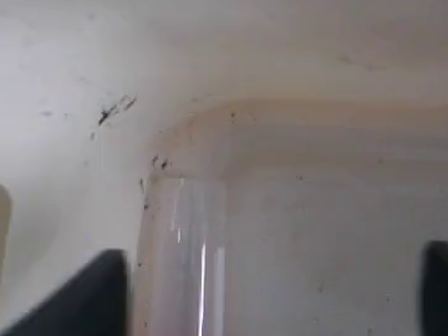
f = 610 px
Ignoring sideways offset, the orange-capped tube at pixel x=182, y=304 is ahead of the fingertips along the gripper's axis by 10 centimetres.
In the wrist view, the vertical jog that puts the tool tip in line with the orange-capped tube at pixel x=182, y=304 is 8 centimetres down.
